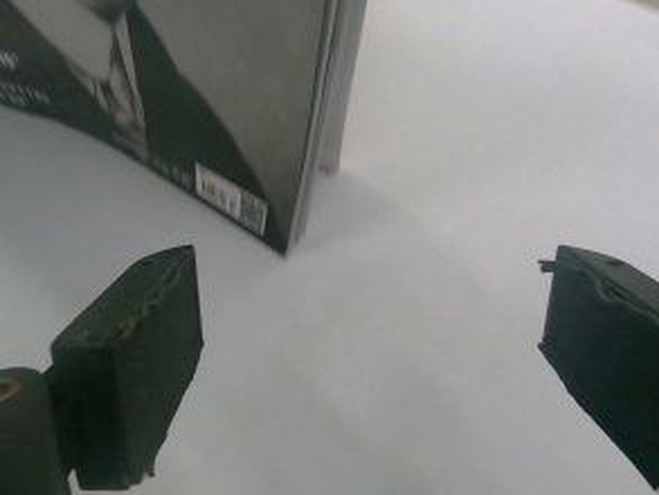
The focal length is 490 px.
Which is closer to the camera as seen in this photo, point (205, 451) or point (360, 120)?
point (205, 451)

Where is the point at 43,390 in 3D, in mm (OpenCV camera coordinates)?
(-37, 18, 63)

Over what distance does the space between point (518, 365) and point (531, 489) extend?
42 mm

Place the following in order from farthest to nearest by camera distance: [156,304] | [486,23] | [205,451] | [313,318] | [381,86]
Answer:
[486,23] → [381,86] → [313,318] → [205,451] → [156,304]

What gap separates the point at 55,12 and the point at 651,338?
0.720ft

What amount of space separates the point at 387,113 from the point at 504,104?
0.222 feet

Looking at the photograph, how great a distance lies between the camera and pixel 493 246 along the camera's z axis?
8.38 inches

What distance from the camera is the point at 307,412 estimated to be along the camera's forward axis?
0.549 ft

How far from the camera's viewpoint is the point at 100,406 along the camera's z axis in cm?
6.8

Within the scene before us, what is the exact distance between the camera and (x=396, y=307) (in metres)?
0.193

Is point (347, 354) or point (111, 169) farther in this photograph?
point (111, 169)

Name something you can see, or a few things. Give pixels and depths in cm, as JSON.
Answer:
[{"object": "magazine", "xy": [172, 102], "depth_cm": 18.8}]

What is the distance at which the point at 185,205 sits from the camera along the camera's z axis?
21.7 cm

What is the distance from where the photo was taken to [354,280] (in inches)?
7.83

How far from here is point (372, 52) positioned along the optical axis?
0.294m

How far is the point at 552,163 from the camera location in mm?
246

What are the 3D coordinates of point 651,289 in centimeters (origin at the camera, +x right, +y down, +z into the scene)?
(5.2, 0.7, 7.9)

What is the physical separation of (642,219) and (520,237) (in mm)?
63
